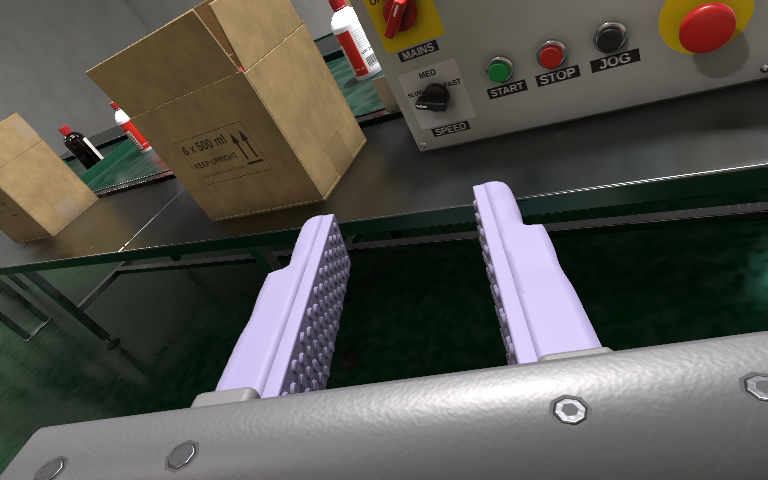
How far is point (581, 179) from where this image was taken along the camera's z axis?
0.454m

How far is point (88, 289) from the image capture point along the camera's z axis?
3.043 metres

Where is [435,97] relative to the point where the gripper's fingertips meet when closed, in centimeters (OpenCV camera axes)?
(5.2, -16.2, 40.6)

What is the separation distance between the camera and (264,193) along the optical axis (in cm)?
70.3

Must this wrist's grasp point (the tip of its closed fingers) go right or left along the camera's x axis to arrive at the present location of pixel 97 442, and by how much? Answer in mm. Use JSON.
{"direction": "left", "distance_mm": 50}

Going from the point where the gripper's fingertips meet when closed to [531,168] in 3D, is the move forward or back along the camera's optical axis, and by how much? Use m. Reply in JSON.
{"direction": "forward", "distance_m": 0.352}

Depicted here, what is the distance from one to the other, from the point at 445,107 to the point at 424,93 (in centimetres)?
3.5

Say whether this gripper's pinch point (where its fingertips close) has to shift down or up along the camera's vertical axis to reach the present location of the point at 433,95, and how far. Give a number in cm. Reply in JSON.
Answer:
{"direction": "up", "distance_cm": 16.6}

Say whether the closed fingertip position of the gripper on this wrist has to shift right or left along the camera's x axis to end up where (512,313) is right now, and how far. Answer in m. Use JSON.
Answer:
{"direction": "right", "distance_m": 0.017}

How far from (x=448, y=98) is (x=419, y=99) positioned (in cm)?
3.4

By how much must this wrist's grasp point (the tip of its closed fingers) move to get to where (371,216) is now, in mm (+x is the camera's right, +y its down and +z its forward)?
(-23, -24, 427)

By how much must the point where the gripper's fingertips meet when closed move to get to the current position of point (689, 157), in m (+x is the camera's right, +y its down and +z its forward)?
(0.255, -0.067, 0.259)

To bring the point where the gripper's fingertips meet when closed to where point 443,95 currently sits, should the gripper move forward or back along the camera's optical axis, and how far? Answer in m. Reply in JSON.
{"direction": "forward", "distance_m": 0.405}

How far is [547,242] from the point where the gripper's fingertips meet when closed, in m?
0.053

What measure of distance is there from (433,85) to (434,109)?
2.9cm

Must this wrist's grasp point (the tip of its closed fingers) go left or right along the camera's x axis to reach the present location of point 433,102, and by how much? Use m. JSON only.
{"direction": "right", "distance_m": 0.049}

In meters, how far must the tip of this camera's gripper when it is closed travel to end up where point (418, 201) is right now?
0.407

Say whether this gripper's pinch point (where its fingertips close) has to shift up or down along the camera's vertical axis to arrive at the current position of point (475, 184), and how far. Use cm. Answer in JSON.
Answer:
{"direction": "up", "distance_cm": 5.7}

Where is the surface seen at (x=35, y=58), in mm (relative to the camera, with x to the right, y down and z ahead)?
(-3833, -1996, 5257)

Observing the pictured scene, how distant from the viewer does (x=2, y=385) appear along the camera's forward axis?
2526 mm
